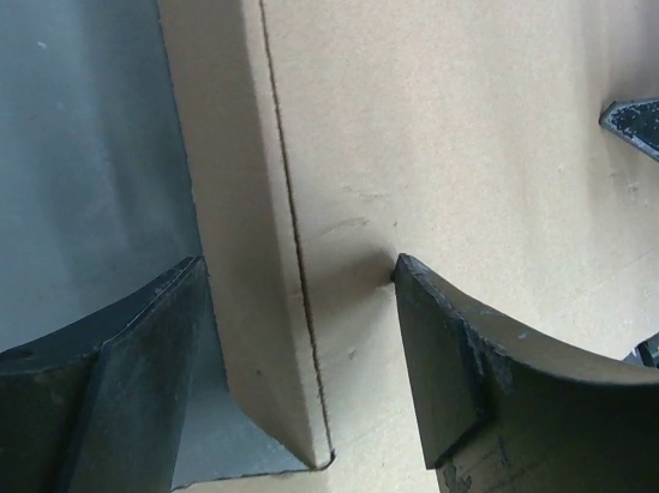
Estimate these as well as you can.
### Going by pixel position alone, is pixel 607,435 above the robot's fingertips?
No.

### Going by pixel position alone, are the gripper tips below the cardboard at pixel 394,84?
Yes.

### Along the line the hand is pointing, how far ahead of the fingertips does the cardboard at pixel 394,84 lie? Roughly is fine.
The cardboard at pixel 394,84 is 4 centimetres ahead.

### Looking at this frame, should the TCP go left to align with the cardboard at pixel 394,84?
No

